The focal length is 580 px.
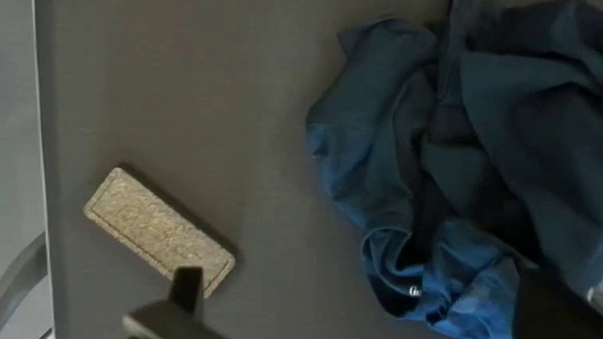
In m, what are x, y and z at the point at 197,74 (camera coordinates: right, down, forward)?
(-0.087, -0.079, 0.486)

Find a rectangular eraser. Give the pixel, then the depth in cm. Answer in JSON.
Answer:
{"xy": [161, 228], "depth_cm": 47.7}

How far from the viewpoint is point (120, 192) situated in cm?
47.1

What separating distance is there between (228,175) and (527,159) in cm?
23.3

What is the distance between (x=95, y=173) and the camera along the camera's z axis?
49.6cm

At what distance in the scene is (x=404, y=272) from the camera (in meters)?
0.448

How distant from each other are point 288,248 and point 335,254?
0.041 meters

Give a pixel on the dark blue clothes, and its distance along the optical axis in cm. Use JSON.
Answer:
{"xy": [479, 131], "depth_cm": 43.2}

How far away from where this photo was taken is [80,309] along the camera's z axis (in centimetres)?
51.5

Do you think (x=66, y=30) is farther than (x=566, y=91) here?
Yes

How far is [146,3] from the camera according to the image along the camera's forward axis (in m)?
0.476

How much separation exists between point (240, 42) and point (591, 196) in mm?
280

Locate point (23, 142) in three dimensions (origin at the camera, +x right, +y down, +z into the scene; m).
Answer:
(-0.403, -0.040, 0.820)

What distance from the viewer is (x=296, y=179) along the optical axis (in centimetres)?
50.0

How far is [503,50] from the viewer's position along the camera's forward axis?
1.462 feet

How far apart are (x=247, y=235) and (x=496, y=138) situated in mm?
216

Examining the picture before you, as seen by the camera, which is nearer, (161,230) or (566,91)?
(566,91)

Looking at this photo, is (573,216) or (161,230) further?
(161,230)

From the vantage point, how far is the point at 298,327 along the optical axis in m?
0.520
